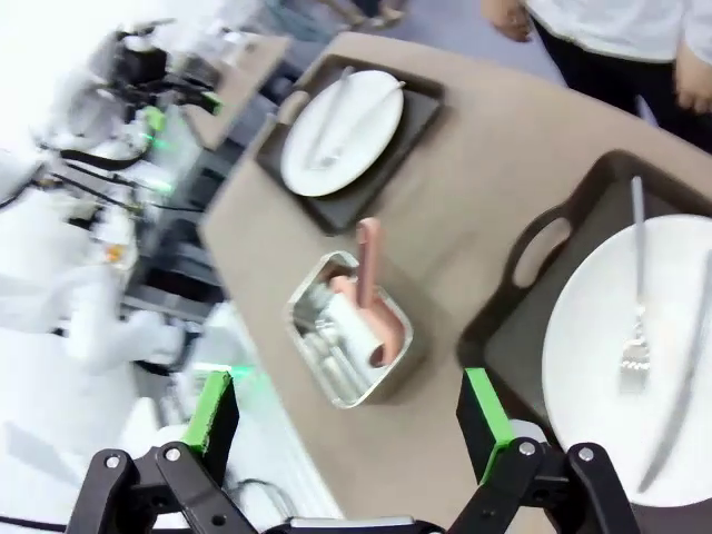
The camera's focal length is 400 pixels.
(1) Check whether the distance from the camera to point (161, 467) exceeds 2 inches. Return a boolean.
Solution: True
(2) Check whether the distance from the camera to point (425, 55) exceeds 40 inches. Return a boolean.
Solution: False
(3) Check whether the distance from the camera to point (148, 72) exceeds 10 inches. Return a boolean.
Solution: True
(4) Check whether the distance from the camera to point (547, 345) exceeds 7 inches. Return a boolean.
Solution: True
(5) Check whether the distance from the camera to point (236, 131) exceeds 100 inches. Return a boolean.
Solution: False
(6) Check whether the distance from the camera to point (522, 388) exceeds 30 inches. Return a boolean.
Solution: False
